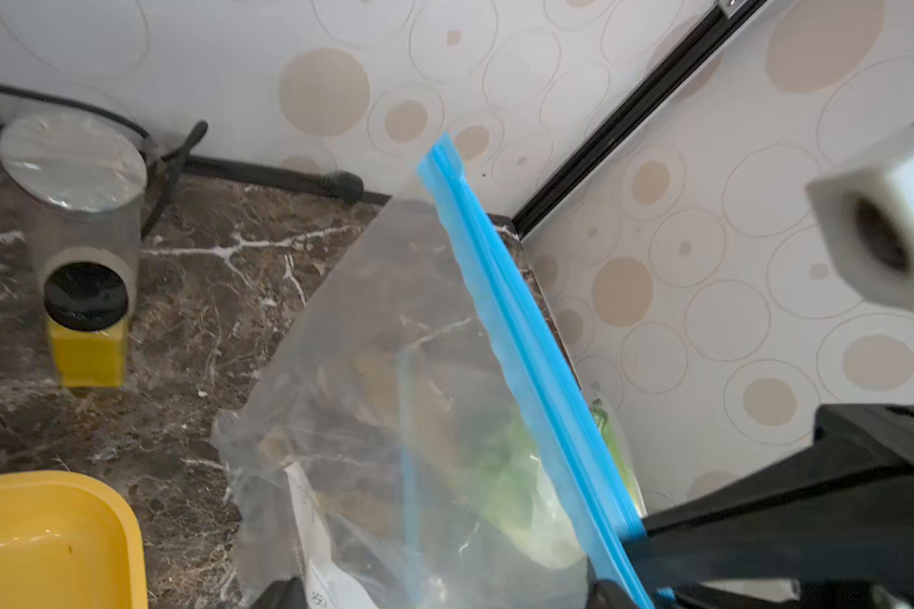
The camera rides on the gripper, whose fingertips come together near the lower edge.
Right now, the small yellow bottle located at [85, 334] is 0.305 m from the gripper tips.
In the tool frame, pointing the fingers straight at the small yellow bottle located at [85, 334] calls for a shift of 0.231 m left and 0.027 m down.
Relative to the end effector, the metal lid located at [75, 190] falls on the left.
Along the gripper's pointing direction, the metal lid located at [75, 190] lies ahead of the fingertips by 0.205 m.
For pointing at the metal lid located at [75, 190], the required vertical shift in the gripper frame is up.
